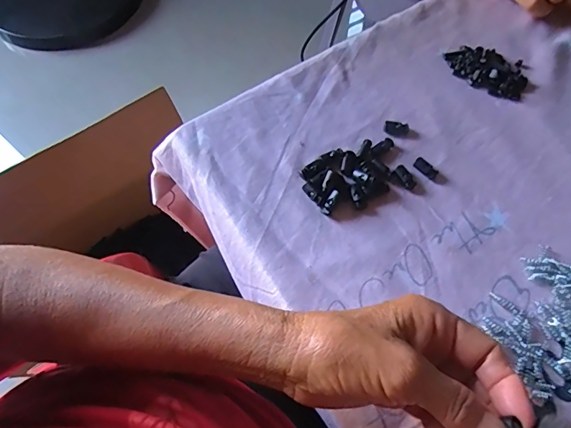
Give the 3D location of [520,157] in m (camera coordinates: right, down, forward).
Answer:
(0.200, -0.048, 0.373)

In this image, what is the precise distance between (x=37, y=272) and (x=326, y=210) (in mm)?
201

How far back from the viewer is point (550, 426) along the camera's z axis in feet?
0.712

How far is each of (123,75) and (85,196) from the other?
710 mm

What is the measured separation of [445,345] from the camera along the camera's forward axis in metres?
0.243

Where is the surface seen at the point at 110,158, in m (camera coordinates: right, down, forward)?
(-0.263, -0.084, 0.659)

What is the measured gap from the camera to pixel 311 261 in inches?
13.00

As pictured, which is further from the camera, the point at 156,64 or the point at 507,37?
the point at 156,64

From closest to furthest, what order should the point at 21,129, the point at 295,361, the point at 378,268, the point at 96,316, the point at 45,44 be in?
the point at 295,361 < the point at 96,316 < the point at 378,268 < the point at 45,44 < the point at 21,129

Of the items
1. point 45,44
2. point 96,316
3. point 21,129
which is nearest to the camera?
point 96,316

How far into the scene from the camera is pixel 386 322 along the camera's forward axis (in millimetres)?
236

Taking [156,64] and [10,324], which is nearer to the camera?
[10,324]

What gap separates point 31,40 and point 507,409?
4.022 feet

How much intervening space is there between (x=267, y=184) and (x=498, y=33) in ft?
0.928

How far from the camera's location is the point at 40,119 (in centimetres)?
126.3

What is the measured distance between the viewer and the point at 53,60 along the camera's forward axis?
1.110 metres

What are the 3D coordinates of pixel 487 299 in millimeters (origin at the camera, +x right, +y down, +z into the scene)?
(149, 63, 323)

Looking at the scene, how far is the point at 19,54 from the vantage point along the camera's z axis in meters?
1.081

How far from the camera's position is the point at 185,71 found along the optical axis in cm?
134.6

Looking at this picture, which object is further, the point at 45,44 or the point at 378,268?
the point at 45,44

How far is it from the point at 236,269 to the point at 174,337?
103 millimetres

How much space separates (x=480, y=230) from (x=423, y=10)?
0.235 meters

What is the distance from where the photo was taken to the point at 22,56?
1085 mm
